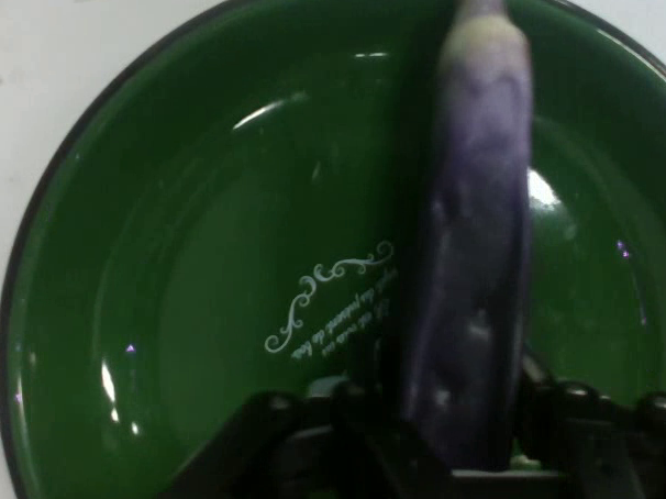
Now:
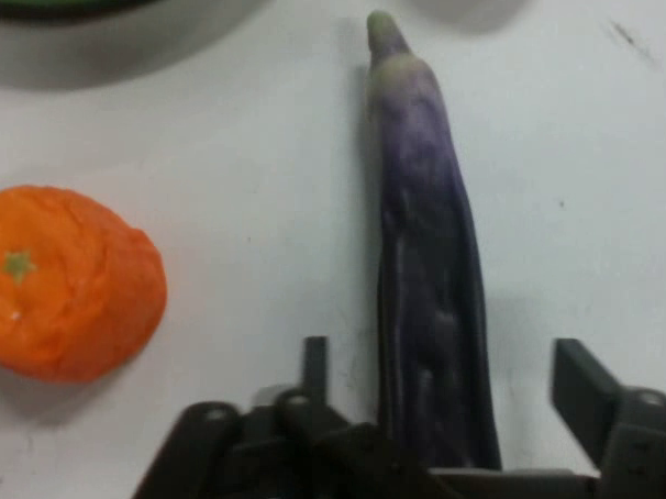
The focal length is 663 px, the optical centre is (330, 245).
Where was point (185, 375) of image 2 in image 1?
out of view
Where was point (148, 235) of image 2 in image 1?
out of view
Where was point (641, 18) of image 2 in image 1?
out of view
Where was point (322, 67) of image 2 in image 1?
out of view
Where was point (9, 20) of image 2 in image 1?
out of view
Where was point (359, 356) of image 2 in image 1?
out of view
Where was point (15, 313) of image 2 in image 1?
out of view
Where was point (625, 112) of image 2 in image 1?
out of view
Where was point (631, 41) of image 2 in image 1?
out of view
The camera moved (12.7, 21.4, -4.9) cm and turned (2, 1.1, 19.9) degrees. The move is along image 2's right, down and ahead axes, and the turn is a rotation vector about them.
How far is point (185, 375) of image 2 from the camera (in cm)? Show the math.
Match in image 1: out of view, so can't triangulate
Estimated depth ≈ 23.4 cm
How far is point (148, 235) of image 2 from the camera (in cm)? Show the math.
Match in image 1: out of view, so can't triangulate
Estimated depth ≈ 24.1 cm
